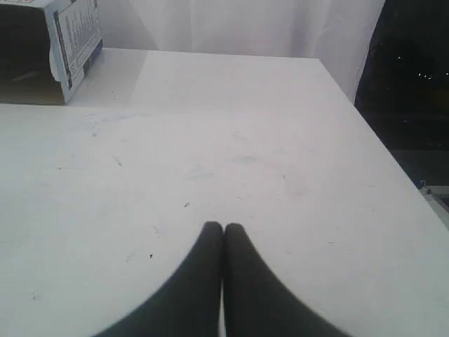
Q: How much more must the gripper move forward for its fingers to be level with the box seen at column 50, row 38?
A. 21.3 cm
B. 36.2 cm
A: B.
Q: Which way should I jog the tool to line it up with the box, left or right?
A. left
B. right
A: A.
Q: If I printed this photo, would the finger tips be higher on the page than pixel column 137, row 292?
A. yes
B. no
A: A.
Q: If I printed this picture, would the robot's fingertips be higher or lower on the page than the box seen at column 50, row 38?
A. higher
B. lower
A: B.
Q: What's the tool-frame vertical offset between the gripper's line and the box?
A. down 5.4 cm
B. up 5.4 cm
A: B.
